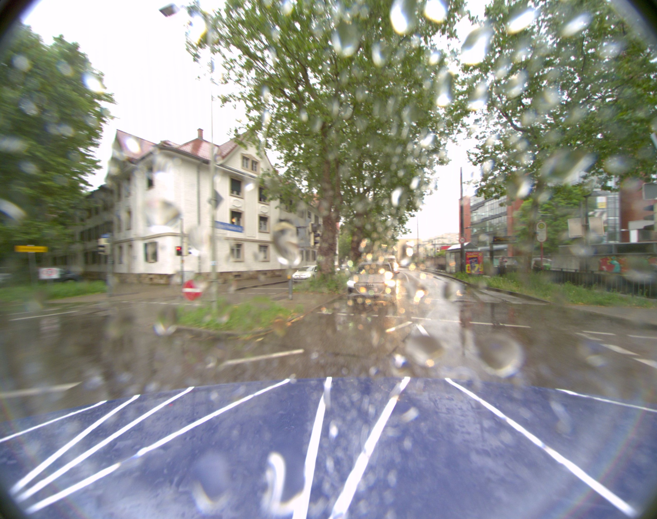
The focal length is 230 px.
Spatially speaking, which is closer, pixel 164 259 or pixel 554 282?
pixel 554 282

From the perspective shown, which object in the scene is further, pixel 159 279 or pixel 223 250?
pixel 223 250

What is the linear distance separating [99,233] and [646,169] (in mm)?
42468

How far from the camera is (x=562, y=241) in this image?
3446 cm

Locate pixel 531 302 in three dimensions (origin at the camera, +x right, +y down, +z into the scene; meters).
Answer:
(8.22, 1.67, 9.41)

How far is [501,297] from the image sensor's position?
35.7ft

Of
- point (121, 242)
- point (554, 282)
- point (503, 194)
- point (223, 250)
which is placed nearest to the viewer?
point (554, 282)

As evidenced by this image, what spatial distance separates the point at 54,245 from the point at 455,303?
2320cm

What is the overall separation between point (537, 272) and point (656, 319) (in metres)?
6.99

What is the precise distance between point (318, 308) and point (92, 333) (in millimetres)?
6336

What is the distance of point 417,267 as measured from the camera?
43225mm

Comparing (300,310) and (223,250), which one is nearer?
(300,310)

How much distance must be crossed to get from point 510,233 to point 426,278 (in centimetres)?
3340

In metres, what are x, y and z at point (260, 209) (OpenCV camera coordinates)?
(-6.99, -5.25, 23.12)

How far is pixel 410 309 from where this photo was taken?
319 inches

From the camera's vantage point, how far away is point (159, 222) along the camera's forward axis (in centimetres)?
1750

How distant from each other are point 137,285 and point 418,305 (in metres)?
20.6

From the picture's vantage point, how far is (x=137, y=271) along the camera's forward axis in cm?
1939

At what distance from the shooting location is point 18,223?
14811 millimetres

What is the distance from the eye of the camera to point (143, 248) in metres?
19.3

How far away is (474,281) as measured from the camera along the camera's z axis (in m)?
15.3

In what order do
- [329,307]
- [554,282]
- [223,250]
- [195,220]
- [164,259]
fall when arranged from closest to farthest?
[329,307], [554,282], [164,259], [195,220], [223,250]

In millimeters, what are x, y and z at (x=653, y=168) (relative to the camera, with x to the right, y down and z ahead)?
(10480, -3029, 7469)
